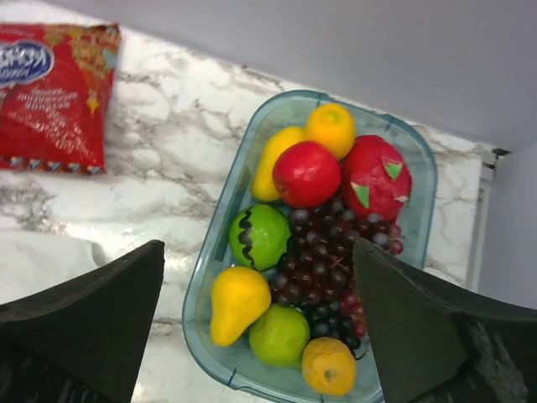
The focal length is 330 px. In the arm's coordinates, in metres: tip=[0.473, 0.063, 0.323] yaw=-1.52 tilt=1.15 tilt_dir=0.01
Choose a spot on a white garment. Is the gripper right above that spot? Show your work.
White garment: pixel (38, 260)
Where the gripper would land: (247, 277)
Gap right in the image ≈ -0.276 m
Gap up in the image ≈ 0.027 m
Image right, in the arm's axes = (cos(yaw), sin(yaw)) = (cos(-1.52), sin(-1.52)) = (0.051, -0.999)
Image up, in the arm's axes = (-sin(yaw), cos(yaw)) = (0.999, 0.051)
Move = gap right × image right + gap up × image up = -0.276 × (0.051, -0.999) + 0.027 × (0.999, 0.051) = (0.013, 0.277) m
Goal = tip + move = (0.473, 0.063) + (0.013, 0.277) = (0.486, 0.340) m
Length of the move = √(0.013² + 0.277²) = 0.277 m
Lined up (within 0.02 m)? 0.277 ≥ 0.02, so no
